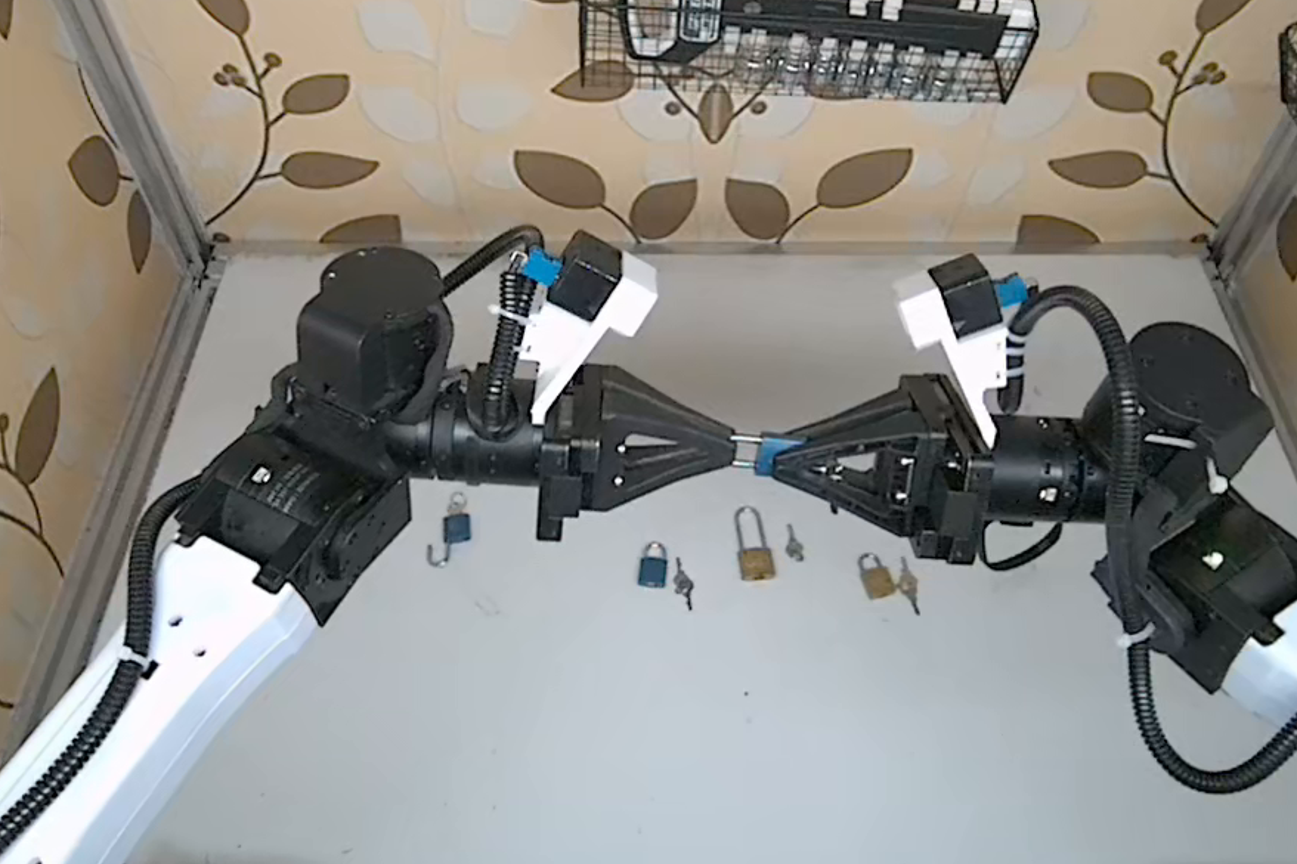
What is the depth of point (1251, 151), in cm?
116.1
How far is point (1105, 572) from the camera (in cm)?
55.4
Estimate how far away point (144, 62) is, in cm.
108.6
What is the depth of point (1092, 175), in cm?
118.6
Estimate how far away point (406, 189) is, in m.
1.21
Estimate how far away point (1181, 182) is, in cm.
120.1
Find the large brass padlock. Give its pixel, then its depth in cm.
(757, 561), 97.8 cm
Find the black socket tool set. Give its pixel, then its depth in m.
(819, 19), 0.847 m
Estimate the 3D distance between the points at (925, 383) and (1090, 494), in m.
0.10
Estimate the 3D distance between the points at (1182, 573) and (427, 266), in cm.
39.3
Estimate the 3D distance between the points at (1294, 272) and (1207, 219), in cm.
11.4
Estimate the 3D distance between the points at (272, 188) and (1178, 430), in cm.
99.4
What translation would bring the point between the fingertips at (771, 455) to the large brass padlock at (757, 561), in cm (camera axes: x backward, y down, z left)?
-39.4, 13.0, -3.3
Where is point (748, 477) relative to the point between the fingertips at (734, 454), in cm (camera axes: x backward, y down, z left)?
-0.4, 1.3, -0.7
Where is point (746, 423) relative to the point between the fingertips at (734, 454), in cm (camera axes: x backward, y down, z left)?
-0.4, -1.6, -0.7
